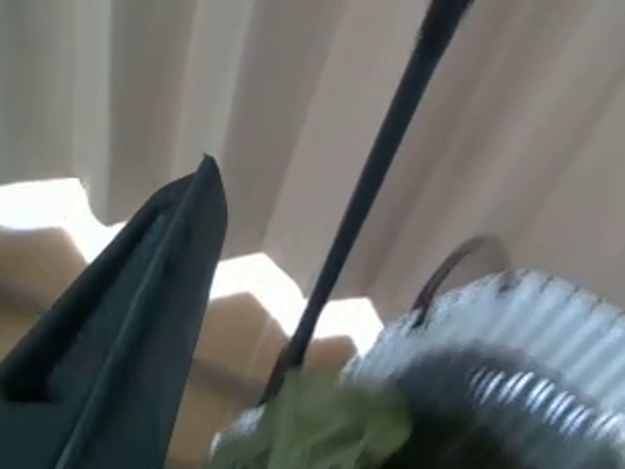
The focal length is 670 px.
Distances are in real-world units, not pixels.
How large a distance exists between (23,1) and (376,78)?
45.6 centimetres

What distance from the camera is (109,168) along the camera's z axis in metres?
1.084

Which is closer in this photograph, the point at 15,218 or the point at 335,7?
the point at 335,7

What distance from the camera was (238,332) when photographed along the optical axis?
1.105 m

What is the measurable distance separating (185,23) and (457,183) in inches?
17.11

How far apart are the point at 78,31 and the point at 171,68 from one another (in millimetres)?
124

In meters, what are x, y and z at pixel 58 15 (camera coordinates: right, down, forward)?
(-0.319, -0.283, 0.909)

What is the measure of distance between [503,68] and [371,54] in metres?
0.171

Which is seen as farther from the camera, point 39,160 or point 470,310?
point 39,160

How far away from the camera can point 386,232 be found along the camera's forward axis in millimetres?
1075

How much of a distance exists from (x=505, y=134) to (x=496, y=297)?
26.8 centimetres

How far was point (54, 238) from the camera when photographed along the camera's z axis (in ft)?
3.729

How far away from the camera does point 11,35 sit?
3.098 ft

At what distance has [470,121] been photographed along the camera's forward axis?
0.899 m

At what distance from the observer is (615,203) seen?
3.108ft

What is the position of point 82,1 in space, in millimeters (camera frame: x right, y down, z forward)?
(-284, -296, 889)

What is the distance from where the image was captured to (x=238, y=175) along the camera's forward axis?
1.041 m

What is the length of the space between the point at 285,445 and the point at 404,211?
0.560 m

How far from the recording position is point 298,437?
0.550m

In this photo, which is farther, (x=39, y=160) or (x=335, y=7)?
(x=39, y=160)

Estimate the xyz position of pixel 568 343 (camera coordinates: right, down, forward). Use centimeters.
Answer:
(32.0, 13.6, 78.9)
